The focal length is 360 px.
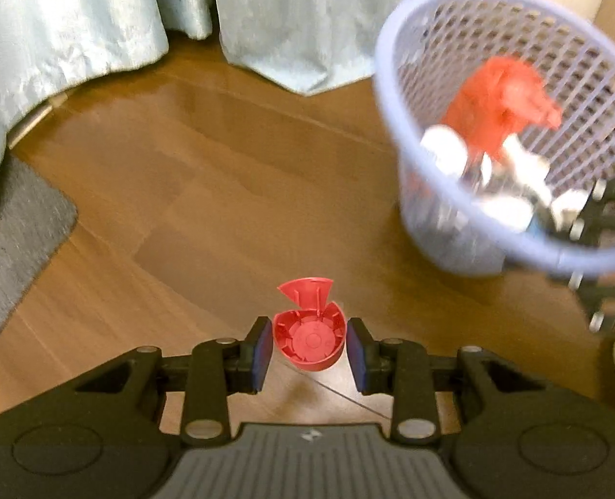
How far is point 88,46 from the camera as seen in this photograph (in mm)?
410

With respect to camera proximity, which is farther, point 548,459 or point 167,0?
point 167,0

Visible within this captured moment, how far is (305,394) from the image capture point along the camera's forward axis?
28.0 cm

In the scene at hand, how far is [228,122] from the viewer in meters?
0.433

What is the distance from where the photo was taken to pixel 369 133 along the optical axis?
0.427m

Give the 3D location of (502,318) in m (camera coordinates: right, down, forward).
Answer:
(0.187, 0.067, 0.312)

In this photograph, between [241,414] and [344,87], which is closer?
[241,414]

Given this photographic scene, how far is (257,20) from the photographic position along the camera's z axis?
1.337 feet

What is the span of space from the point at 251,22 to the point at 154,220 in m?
0.286

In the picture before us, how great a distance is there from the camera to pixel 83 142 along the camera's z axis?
16.13 inches

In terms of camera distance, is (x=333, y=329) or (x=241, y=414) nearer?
(x=333, y=329)

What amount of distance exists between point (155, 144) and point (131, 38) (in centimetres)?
19.3

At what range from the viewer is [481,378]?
75 millimetres

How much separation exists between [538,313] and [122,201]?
0.459 metres

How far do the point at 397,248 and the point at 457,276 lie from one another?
66 mm

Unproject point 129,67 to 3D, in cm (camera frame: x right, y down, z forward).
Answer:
(-27.3, -27.6, 45.9)

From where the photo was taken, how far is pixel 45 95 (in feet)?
1.394

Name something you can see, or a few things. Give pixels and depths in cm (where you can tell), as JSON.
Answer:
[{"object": "red plastic flip-top cap", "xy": [309, 337], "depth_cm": 15.7}, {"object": "lavender perforated plastic basket", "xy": [423, 221]}, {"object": "brown wood-plank floor", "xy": [204, 182], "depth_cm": 38.7}, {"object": "crumpled red plastic bag", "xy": [500, 100]}]
